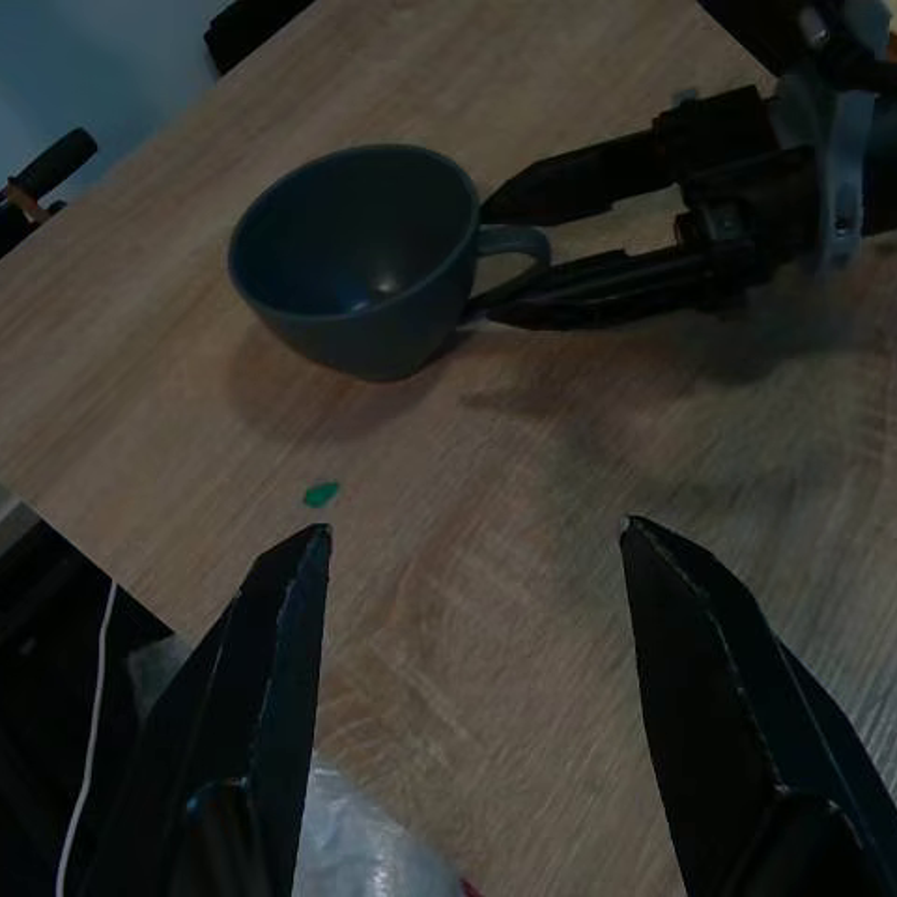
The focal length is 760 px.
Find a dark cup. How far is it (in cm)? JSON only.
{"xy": [355, 253], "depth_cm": 34.1}
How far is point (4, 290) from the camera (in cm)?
43.0
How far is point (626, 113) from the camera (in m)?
0.382
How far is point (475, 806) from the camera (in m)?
0.221
